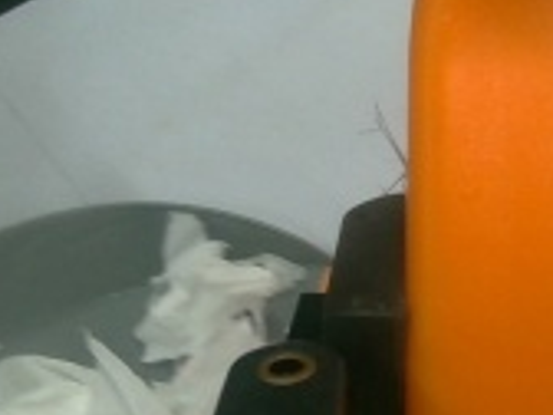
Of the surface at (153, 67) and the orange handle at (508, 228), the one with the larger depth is the surface at (153, 67).
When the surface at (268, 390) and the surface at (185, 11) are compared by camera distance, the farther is the surface at (185, 11).
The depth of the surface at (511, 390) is 7.3 centimetres.
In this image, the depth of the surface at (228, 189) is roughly 30.7 centimetres.
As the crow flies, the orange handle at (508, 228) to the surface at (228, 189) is 23.3 centimetres.
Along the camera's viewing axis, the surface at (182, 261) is 28.7 centimetres out.
